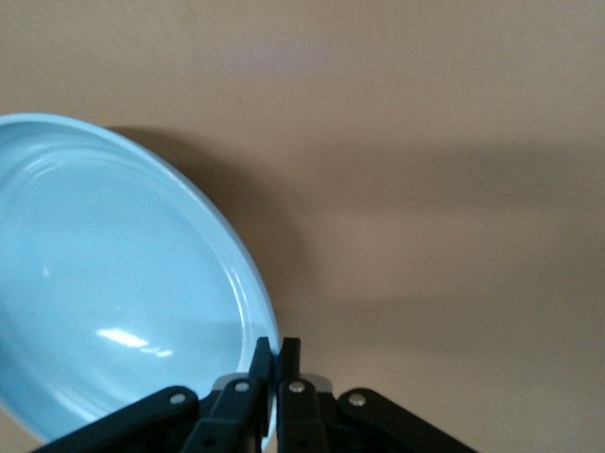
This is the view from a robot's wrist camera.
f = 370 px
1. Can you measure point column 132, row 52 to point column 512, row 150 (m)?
0.18 m
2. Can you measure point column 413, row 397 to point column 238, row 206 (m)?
0.15 m
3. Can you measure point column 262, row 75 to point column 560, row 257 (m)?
0.17 m
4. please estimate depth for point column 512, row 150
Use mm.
163 mm
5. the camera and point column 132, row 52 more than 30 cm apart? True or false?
false
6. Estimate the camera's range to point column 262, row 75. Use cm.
16 cm
